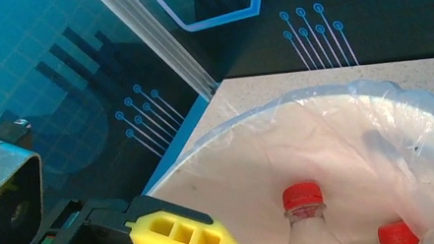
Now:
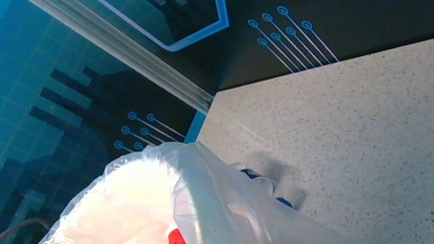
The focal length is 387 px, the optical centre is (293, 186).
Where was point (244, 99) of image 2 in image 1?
[255, 89]
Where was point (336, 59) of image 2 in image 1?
[356, 62]
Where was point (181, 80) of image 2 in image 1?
[190, 61]
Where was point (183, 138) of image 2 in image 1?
[182, 119]
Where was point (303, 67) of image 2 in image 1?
[321, 66]
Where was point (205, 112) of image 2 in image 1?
[207, 97]
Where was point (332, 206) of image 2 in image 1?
hidden
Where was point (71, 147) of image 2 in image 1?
[72, 109]
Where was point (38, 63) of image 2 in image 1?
[52, 18]
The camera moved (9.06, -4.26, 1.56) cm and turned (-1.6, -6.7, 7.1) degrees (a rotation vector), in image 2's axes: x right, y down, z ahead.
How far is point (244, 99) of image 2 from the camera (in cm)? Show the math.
Match in image 1: (255, 89)
Lens distortion: small
Without the rotation = (255, 89) rotated by (1.6, 6.7, -7.1) degrees = (288, 81)
Shift in x = 288 - 244 = 44 px
Pixels from centre = 288 - 293 = -5 px
Depth = (focal length * move right - pixels from centre * move ahead) / shift = (387 * 9.06 - (-5) * 1.56) / 44 = (3506.22 - (-7.8)) / 44 = 3514.02 / 44 = 79.9 cm
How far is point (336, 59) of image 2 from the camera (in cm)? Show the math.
Match in image 1: (356, 62)
Lens distortion: small
Without the rotation = (356, 62) rotated by (1.6, 6.7, -7.1) degrees = (387, 37)
Shift in x = 387 - 336 = 51 px
Pixels from centre = 387 - 293 = 94 px
Depth = (focal length * move right - pixels from centre * move ahead) / shift = (387 * 9.06 - 94 * 1.56) / 51 = (3506.22 - 146.64) / 51 = 3359.58 / 51 = 65.9 cm
